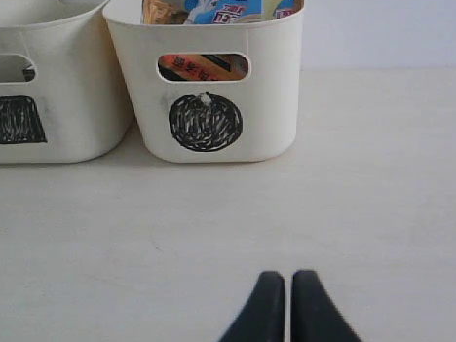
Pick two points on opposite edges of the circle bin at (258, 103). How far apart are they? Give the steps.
Physical size ≈ 15.5 cm
Edges: (121, 62), (299, 62)
Apparent size = 299 − 121 = 178 px
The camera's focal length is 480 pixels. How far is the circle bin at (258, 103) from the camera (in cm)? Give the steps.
Distance = focal length × physical size / apparent size = 480 × 15.5 / 178 = 41.8 cm
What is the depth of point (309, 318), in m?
0.091
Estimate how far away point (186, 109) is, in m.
0.432
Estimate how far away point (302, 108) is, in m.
0.569
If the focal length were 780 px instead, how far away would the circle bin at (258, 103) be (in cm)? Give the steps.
Distance = focal length × physical size / apparent size = 780 × 15.5 / 178 = 67.9 cm
